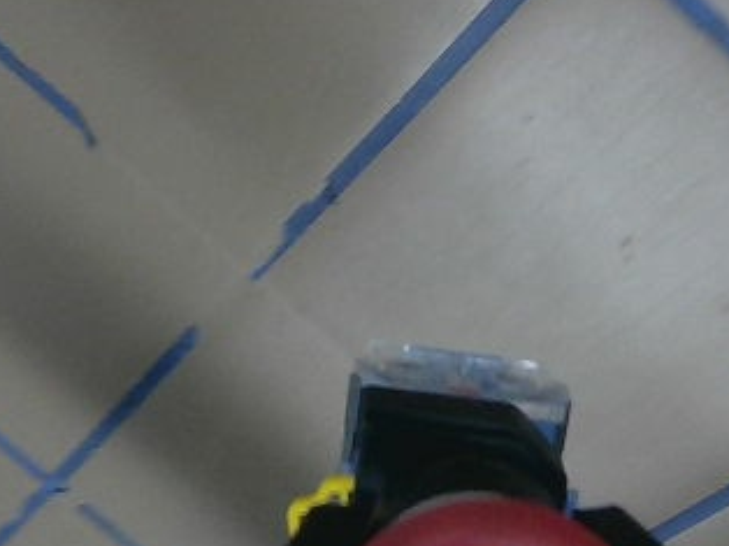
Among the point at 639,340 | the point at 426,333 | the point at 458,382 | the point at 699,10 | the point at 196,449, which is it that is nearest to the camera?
the point at 458,382

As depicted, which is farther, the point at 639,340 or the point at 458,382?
the point at 639,340

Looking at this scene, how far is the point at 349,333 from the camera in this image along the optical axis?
54.6 cm

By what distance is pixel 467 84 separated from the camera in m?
0.45

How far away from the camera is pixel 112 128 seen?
20.59 inches

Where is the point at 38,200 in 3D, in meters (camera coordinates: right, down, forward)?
(-0.171, -0.038, 0.566)

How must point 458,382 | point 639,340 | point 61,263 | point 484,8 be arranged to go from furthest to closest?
point 61,263
point 639,340
point 484,8
point 458,382

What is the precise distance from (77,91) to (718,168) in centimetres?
29.9

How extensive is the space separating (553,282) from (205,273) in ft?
0.59

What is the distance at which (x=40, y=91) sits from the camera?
1.724 ft

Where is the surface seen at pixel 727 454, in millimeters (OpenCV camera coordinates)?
(171, 85, 511)

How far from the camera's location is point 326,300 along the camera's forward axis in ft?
1.77

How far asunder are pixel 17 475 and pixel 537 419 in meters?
0.59

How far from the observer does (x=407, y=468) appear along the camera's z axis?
0.541ft

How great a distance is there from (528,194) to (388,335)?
0.11m

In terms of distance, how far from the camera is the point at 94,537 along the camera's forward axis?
71.5cm

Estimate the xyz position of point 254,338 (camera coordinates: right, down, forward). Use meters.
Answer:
(-0.057, 0.033, 0.569)

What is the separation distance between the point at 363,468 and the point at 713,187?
0.31 meters

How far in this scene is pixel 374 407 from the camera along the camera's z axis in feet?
0.57

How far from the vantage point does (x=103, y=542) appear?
71.5 centimetres

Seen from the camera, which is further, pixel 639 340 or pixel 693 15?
pixel 639 340

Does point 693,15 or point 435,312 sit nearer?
point 693,15

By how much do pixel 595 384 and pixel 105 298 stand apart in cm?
26.4
